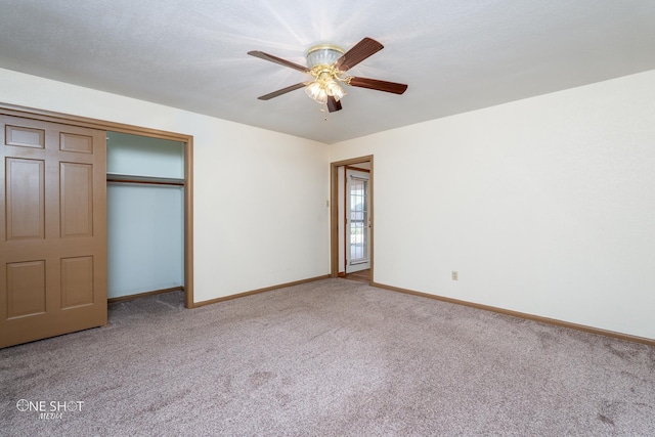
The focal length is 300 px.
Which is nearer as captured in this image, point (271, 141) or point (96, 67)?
point (96, 67)

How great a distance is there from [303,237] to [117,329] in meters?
2.76

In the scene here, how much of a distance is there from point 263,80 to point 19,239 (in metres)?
2.63

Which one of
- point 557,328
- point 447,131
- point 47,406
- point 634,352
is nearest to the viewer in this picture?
point 47,406

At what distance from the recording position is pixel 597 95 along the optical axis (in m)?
2.87

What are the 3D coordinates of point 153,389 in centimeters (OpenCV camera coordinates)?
(-118, 116, 201)

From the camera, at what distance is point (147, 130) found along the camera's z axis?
3355 millimetres

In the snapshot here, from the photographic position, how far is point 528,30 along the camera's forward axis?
6.64 ft

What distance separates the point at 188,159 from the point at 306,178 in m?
1.95

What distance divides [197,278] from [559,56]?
430 cm

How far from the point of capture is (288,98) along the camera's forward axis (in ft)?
10.5

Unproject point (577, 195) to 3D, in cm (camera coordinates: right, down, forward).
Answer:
(251, -23, 299)

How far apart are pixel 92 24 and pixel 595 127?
168 inches

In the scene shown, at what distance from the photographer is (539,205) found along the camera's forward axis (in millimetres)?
3209

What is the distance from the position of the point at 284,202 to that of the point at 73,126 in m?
2.64

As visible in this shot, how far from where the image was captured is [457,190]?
12.6 ft

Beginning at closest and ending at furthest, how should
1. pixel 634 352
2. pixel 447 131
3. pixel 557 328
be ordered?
1. pixel 634 352
2. pixel 557 328
3. pixel 447 131

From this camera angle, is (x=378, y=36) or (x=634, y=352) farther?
(x=634, y=352)

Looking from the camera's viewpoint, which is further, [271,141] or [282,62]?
[271,141]

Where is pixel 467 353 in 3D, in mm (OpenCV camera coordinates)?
(1175, 1137, 2500)

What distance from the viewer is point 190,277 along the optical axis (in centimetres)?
369

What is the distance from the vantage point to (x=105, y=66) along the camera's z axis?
2525mm

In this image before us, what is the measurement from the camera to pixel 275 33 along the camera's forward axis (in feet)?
6.70
